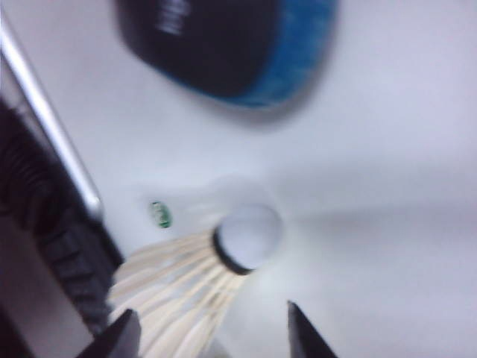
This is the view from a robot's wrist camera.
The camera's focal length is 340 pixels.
TCP correction for the mouse near 230,45 (inches; count left and up as positive)	(-0.2, 2.7)
